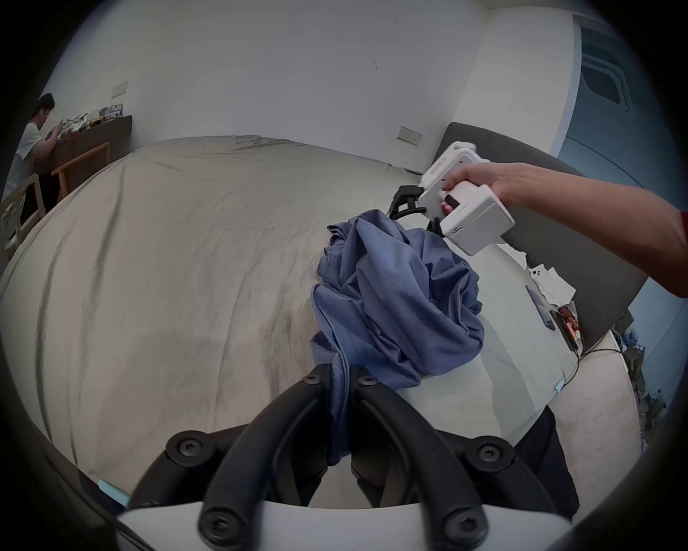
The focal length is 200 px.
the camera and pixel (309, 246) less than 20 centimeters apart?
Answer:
No.
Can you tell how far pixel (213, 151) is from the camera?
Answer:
63 centimeters, roughly.
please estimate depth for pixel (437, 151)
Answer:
Around 123 centimeters.
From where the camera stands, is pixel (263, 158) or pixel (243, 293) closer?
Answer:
Pixel (243, 293) is in front.
